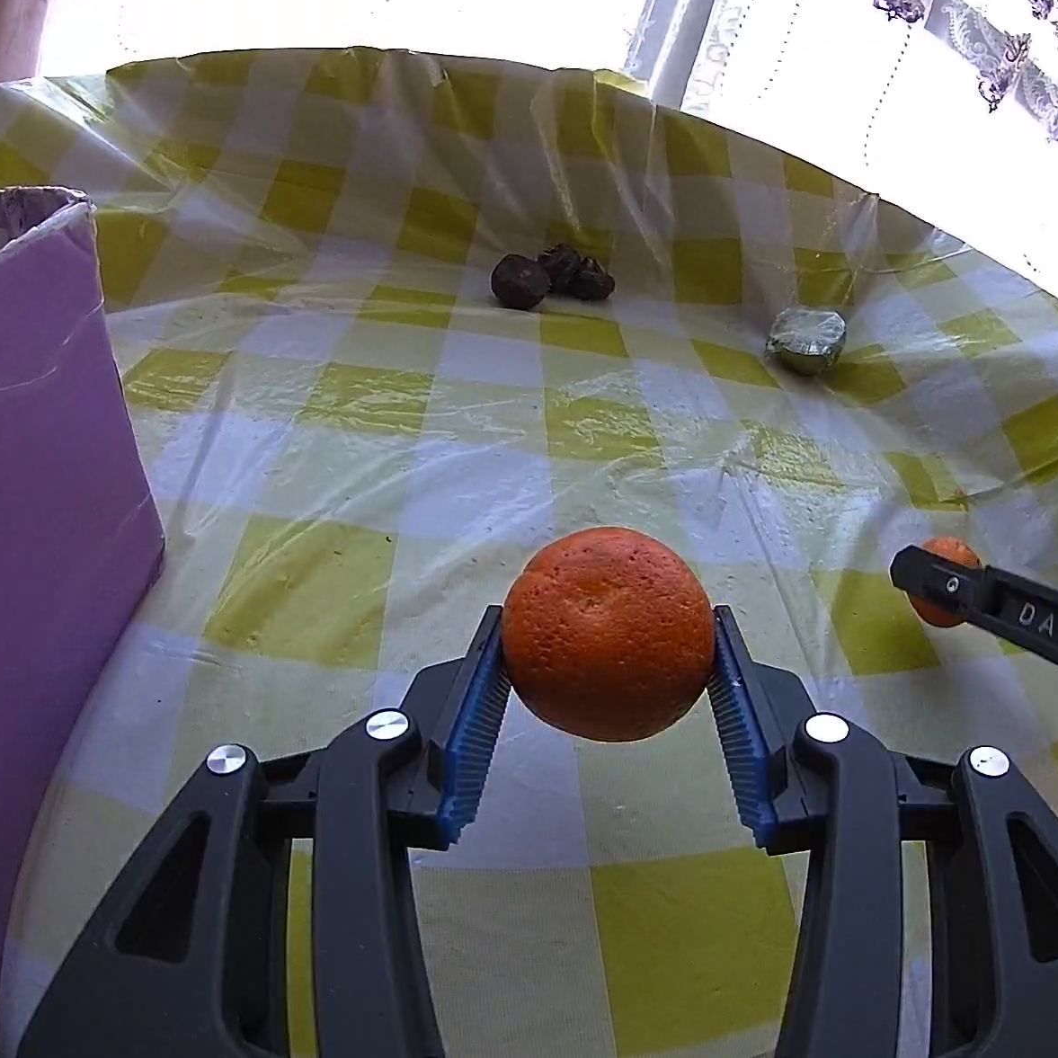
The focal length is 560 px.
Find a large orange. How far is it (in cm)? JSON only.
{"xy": [605, 613], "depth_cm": 10.3}
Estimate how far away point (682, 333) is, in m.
0.403
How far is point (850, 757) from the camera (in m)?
0.066
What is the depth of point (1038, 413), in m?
0.313
